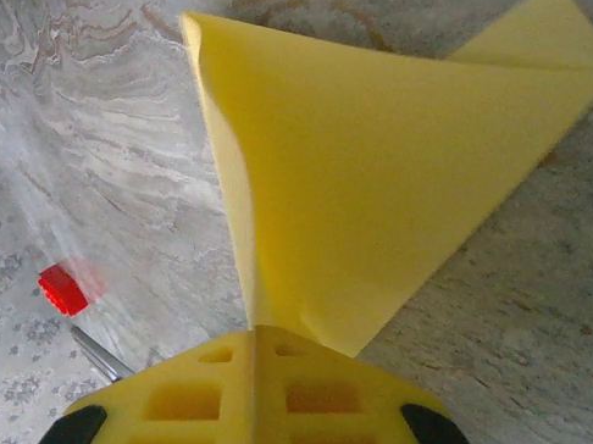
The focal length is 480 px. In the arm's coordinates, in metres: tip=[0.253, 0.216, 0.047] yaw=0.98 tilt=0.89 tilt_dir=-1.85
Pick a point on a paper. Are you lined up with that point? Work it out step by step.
Paper: at (364, 160)
Where the gripper would land if lowered vertically: (348, 275)
Gap right in the picture ≈ -0.001 m
Gap up in the picture ≈ 0.032 m
Picture right, in the arm's axes = (cos(yaw), sin(yaw)) = (cos(0.98), sin(0.98)) = (0.557, 0.830)
Picture up, in the arm's axes = (-sin(yaw), cos(yaw)) = (-0.830, 0.557)
Move = gap right × picture right + gap up × picture up = -0.001 × (0.557, 0.830) + 0.032 × (-0.830, 0.557) = (-0.027, 0.017) m
New position = tip + move = (0.253, 0.216) + (-0.027, 0.017) = (0.226, 0.233) m
Distance to move = √((-0.027)² + 0.017²) = 0.032 m
Lined up (within 0.02 m)? 0.032 ≥ 0.02, so no
